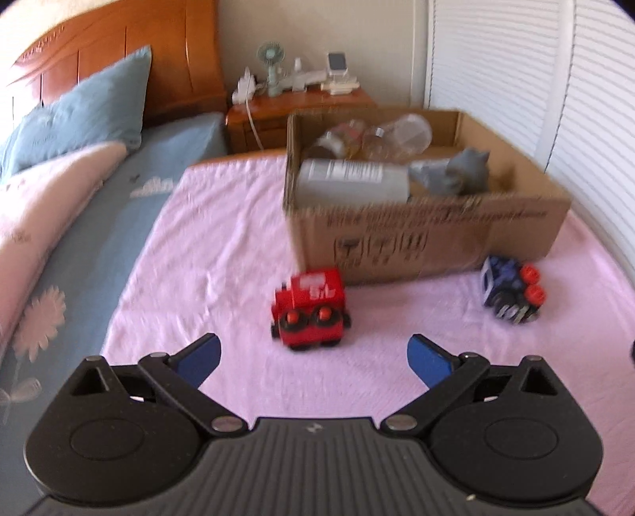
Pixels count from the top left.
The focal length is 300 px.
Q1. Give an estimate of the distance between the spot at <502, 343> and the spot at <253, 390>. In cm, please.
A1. Roughly 18.2cm

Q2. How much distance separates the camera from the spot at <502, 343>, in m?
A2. Roughly 0.184m

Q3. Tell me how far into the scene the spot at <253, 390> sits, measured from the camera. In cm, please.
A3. Roughly 18.0cm

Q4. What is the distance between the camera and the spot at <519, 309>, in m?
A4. Roughly 0.180m

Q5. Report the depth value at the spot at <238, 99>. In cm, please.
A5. Roughly 87.7cm

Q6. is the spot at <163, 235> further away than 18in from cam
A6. No

